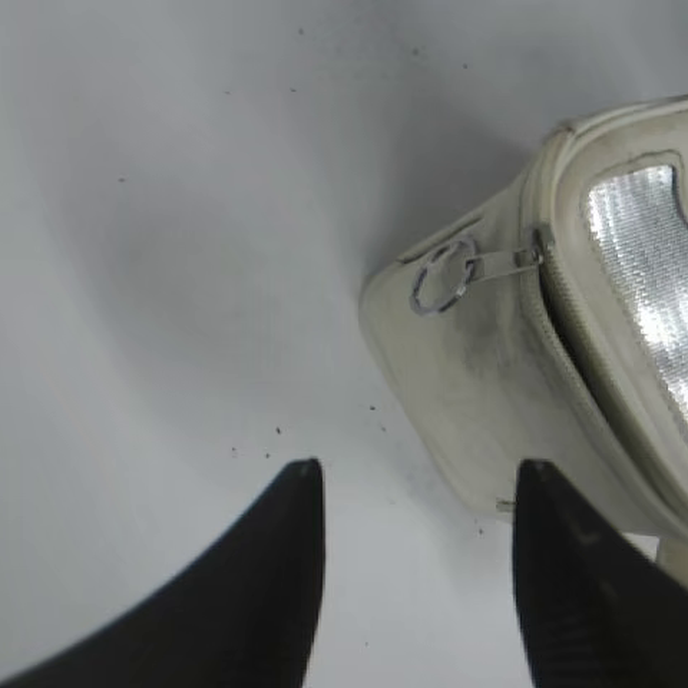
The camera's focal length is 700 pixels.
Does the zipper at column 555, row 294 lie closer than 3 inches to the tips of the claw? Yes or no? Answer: no
